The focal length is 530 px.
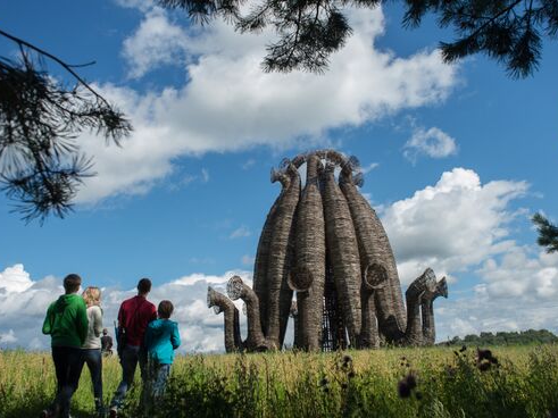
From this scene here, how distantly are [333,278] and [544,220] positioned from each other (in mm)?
9023

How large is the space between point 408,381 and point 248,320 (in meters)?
12.6

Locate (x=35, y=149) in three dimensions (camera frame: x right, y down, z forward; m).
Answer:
(-1.60, -0.39, 3.47)

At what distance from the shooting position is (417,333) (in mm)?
14852

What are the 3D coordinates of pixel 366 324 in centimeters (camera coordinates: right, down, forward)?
(247, 325, 1478)

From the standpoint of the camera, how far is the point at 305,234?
15.7 metres

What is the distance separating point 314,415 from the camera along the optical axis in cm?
463

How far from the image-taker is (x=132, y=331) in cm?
639

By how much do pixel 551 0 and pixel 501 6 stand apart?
1.60 feet

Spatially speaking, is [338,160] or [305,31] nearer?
[305,31]

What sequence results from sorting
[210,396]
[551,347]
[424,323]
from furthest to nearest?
[424,323]
[551,347]
[210,396]

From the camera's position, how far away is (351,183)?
17394mm

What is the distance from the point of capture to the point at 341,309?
15.8 metres

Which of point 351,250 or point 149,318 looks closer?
point 149,318

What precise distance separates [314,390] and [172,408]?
137cm

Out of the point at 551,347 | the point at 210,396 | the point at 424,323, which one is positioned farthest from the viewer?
the point at 424,323

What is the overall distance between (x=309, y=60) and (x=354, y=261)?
9.73m

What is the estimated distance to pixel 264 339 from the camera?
1510 centimetres

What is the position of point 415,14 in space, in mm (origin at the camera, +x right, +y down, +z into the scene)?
(1480, -2113, 5690)

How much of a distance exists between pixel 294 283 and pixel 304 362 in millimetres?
7734

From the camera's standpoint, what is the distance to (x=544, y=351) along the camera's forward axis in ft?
21.8

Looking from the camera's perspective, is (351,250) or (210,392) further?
(351,250)

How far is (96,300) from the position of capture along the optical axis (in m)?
7.03
